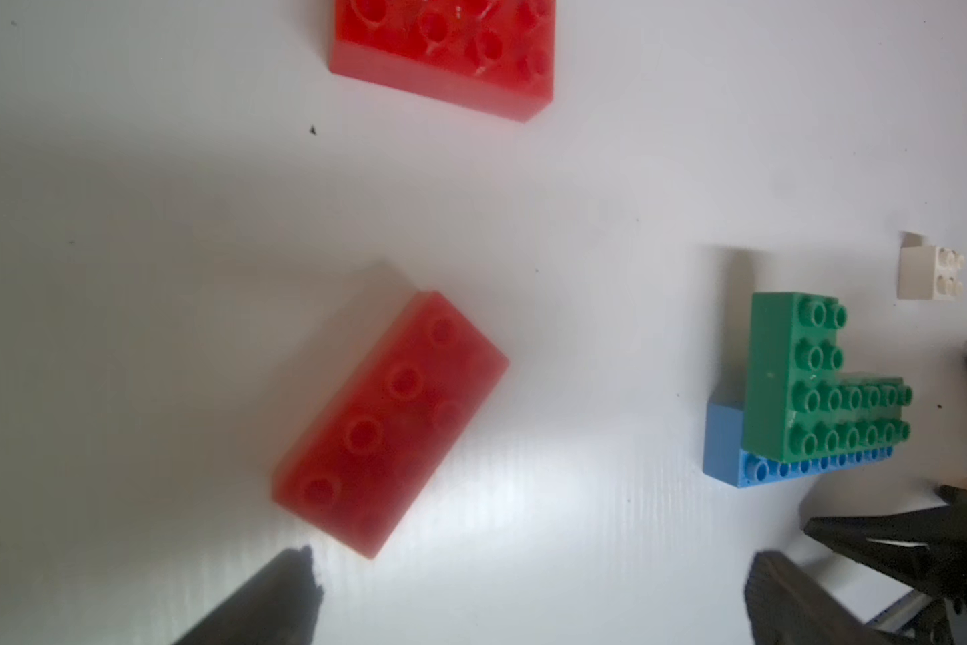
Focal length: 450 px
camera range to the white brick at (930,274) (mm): 276
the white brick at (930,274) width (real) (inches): 1.4
